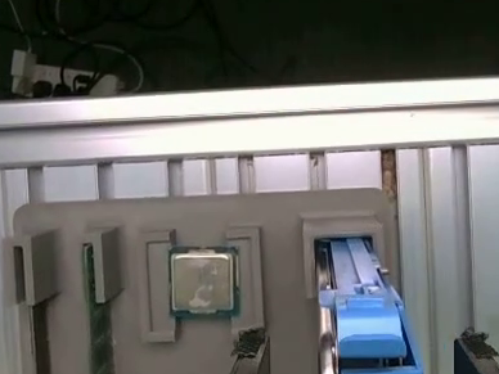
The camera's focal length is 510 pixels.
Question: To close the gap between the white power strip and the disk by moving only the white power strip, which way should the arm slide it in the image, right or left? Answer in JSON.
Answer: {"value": "right"}

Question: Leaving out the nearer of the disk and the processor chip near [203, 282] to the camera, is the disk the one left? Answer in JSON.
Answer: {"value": "no"}

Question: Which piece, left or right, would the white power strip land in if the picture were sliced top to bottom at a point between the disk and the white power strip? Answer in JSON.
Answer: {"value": "left"}

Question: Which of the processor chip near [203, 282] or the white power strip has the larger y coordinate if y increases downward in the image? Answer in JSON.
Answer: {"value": "the processor chip"}

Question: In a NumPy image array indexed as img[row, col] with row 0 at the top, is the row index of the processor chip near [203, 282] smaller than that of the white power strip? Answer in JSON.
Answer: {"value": "no"}

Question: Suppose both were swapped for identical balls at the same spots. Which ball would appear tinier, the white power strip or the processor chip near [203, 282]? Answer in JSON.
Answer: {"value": "the white power strip"}

